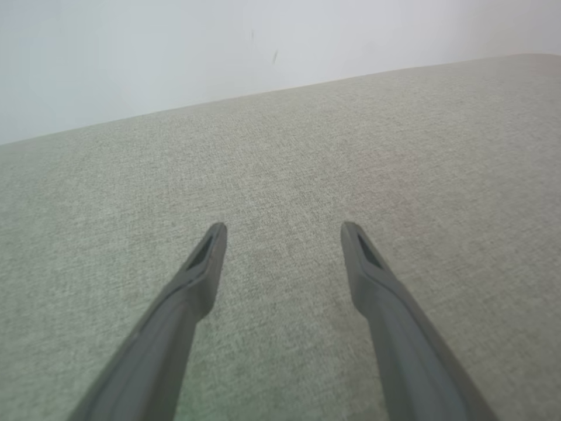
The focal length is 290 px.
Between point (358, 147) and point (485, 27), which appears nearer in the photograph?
point (358, 147)

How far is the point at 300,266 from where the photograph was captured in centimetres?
12.4

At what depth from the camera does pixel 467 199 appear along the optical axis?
151 millimetres

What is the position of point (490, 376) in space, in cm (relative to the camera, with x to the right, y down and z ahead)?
(7.2, 5.7, 9.1)

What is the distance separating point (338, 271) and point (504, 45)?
2.579 feet

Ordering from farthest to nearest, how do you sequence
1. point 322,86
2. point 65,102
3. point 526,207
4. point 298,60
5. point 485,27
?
point 485,27
point 298,60
point 65,102
point 322,86
point 526,207

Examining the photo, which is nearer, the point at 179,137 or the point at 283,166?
the point at 283,166

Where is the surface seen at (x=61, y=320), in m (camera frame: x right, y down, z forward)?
(-0.088, 0.044, 0.108)

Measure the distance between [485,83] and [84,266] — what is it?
1.181ft

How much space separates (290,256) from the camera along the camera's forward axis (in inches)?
5.03

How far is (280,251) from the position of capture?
130mm

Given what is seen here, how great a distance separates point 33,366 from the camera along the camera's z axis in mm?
95

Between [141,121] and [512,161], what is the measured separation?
29.3 cm

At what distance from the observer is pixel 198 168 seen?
18.5cm

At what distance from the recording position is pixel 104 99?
0.428 metres

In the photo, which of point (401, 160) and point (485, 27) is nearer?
point (401, 160)

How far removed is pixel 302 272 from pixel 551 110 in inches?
10.33

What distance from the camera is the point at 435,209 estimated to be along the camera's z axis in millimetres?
146

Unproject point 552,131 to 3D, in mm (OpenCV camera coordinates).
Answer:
(200, -59, 200)

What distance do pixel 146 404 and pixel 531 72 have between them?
1.389 ft

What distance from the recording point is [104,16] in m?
0.375

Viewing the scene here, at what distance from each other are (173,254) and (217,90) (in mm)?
414

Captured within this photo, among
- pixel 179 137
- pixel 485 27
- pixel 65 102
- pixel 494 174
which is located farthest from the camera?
pixel 485 27
